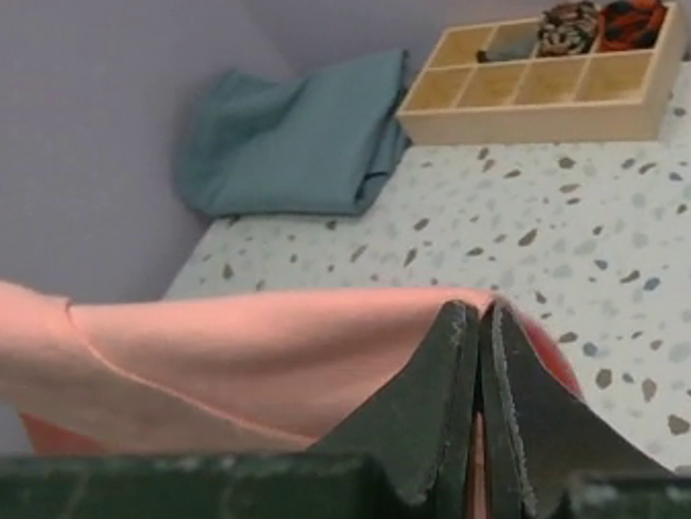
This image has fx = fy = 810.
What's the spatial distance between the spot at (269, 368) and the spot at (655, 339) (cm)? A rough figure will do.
53 cm
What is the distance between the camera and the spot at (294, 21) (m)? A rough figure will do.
1.17 m
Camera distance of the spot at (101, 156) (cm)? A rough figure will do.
104 cm
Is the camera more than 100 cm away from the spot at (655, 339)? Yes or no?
no
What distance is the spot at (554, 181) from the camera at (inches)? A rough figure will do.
32 in
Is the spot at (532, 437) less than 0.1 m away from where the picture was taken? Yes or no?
yes
